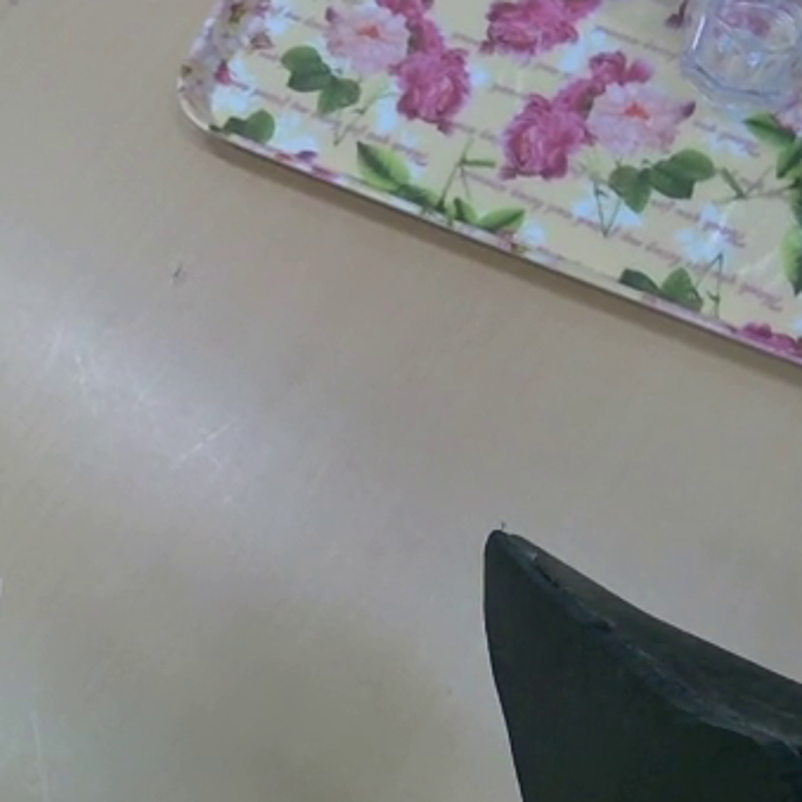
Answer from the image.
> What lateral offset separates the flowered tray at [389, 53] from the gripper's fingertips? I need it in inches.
2.1 in to the right, roughly.
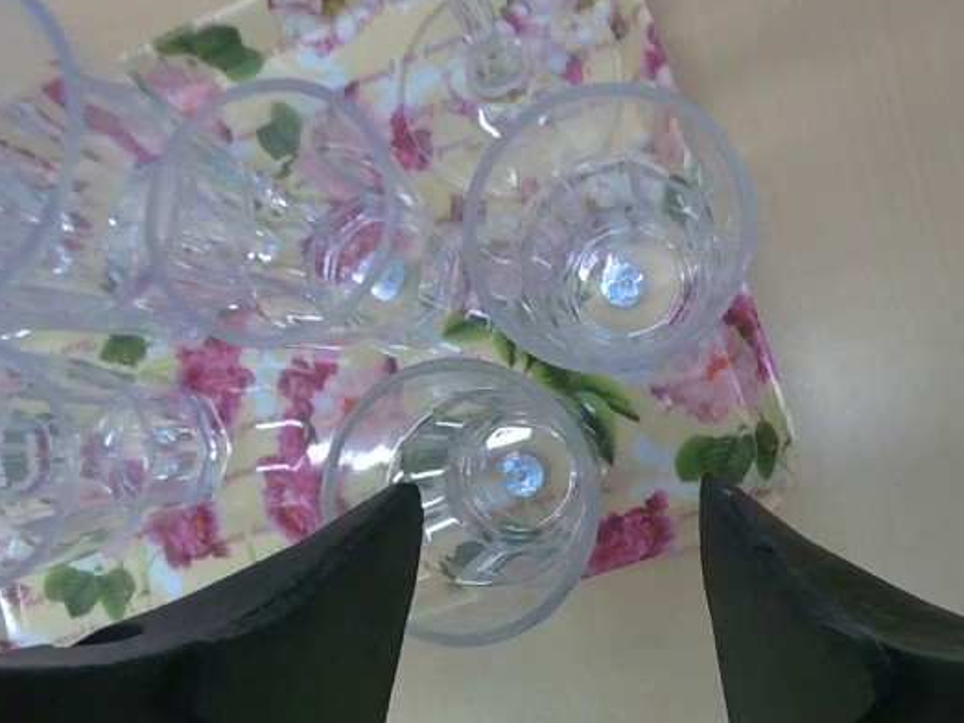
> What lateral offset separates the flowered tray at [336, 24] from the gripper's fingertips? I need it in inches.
3.1 in to the left, roughly.
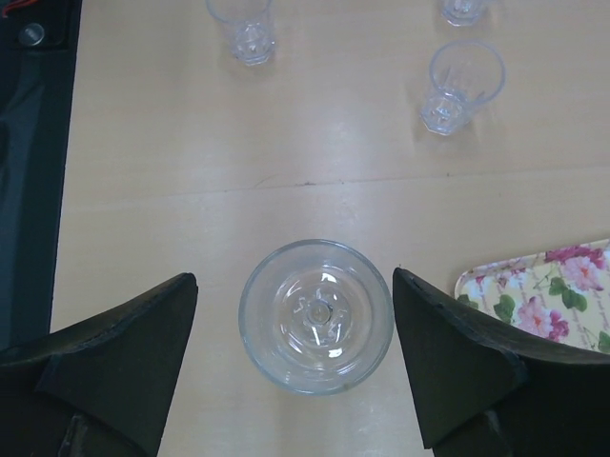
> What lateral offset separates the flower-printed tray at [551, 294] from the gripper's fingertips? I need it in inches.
9.0 in to the right, roughly.
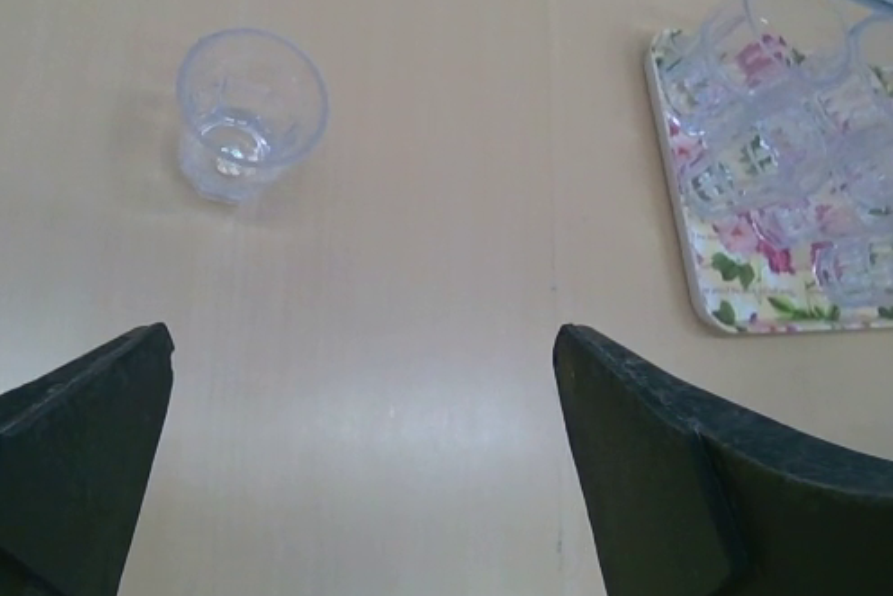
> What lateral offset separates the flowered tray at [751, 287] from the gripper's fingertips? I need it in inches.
9.7 in to the right, roughly.
